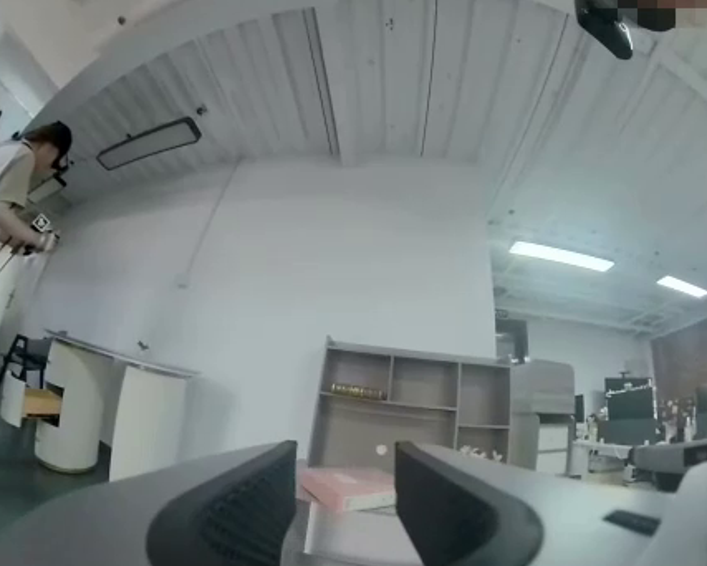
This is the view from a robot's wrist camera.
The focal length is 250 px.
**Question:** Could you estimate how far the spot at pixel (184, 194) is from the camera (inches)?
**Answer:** Somewhere near 78.8 inches.

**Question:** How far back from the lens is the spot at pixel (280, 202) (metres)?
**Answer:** 1.783 metres or so.

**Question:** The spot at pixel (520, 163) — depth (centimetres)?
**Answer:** That's 177.9 centimetres.

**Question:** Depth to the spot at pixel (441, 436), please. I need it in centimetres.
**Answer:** Somewhere near 99.1 centimetres.

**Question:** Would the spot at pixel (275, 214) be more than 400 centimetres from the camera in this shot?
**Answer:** no

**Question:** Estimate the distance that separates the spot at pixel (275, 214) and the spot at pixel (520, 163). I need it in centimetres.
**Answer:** My estimate is 195.6 centimetres.

